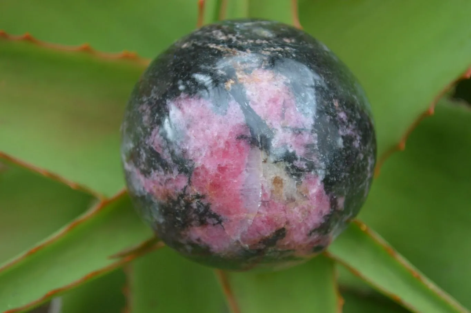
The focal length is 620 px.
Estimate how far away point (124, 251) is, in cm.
18.1
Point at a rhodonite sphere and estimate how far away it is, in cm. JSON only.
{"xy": [247, 145], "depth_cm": 14.4}
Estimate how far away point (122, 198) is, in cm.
18.2
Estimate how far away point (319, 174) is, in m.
0.148
